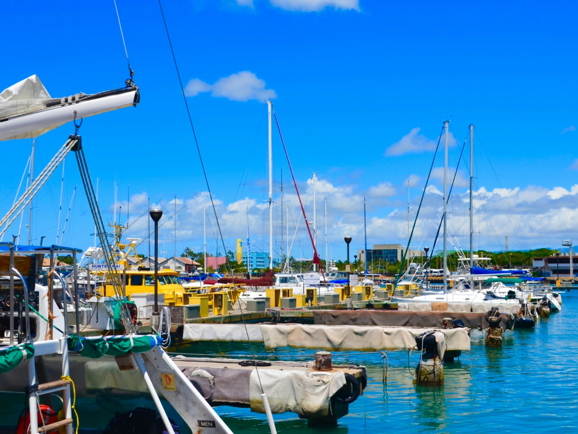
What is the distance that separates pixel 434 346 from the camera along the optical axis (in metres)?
20.7

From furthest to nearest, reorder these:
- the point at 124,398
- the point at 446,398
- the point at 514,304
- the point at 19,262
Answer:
1. the point at 514,304
2. the point at 446,398
3. the point at 124,398
4. the point at 19,262

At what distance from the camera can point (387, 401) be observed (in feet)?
58.6

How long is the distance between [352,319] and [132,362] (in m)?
24.1

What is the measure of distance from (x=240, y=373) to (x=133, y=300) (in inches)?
567

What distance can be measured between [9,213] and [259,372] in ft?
27.9

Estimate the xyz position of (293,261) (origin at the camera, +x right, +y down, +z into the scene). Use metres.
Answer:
(0.54, 5.45, 79.17)

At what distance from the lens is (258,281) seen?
50.8m

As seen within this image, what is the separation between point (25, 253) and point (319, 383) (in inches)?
311

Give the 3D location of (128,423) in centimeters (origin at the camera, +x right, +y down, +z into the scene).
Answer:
(-218, 281, 861)

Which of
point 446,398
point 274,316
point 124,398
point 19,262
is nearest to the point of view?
point 19,262

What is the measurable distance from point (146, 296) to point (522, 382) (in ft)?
51.3

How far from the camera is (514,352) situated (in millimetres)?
29292

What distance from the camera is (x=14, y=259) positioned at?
7080 millimetres

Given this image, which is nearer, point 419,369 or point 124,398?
point 124,398

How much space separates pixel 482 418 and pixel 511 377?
6.98 meters

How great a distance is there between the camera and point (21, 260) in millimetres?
7156

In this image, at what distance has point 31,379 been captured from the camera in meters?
6.90

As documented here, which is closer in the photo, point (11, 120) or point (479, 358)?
point (11, 120)

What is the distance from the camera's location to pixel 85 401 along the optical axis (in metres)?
9.02

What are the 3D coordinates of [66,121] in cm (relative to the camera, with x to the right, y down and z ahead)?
(-265, -113, 753)

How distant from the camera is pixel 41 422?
7.09 m

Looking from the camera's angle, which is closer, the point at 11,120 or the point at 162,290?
the point at 11,120
